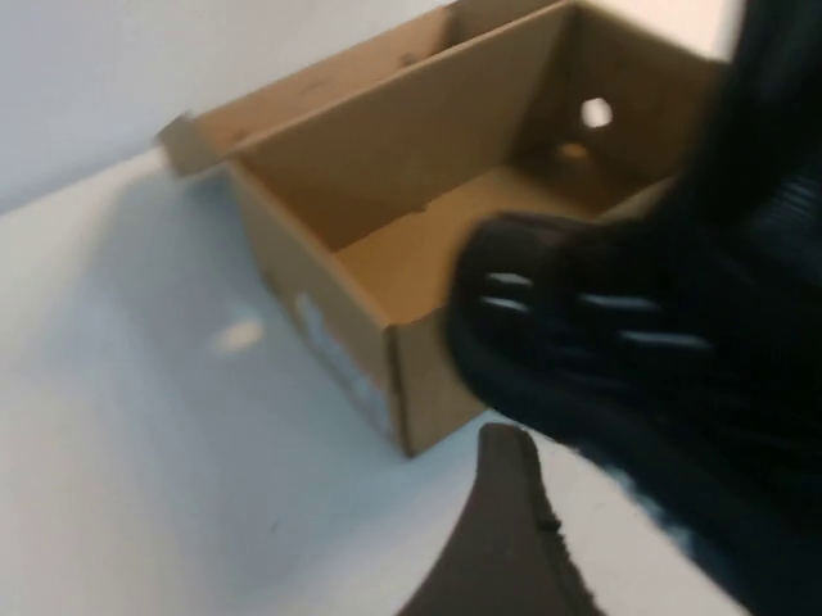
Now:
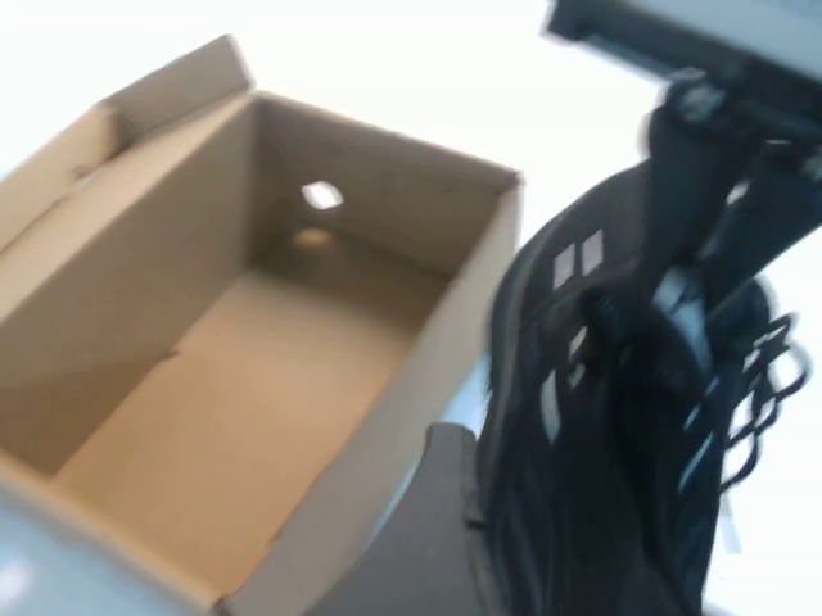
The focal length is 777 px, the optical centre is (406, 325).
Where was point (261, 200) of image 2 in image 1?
[539, 106]
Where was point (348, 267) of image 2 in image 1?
[596, 184]
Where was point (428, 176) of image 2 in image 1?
[698, 101]
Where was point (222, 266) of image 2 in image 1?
[487, 152]
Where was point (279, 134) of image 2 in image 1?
[574, 45]
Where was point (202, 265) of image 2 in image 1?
[471, 142]
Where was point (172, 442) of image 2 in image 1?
[400, 270]
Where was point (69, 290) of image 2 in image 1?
[366, 114]
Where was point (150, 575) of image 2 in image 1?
[356, 304]
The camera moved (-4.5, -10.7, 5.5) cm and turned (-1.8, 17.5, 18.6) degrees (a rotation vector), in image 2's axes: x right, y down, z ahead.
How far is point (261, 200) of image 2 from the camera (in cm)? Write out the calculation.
Match in image 1: (539, 106)
Lens distortion: small
Without the rotation = (539, 106) rotated by (1.8, -17.5, -18.6) degrees = (221, 85)
Parallax in y = 85 - 200 = -115 px
Pixels from centre = 85 - 325 = -240 px
Depth = (focal length * move down - pixels from centre * move ahead) / parallax = (777 * (-10.7) - (-240) * 5.5) / (-115) = (-8313.9 - (-1320)) / (-115) = -6993.9 / (-115) = 60.8 cm
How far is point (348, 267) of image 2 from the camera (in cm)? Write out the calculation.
Match in image 1: (596, 184)
Lens distortion: small
Without the rotation = (596, 184) rotated by (1.8, -17.5, -18.6) degrees = (302, 147)
Parallax in y = 147 - 267 = -120 px
Pixels from centre = 147 - 325 = -178 px
Depth = (focal length * move down - pixels from centre * move ahead) / parallax = (777 * (-10.7) - (-178) * 5.5) / (-120) = (-8313.9 - (-979)) / (-120) = -7334.9 / (-120) = 61.1 cm
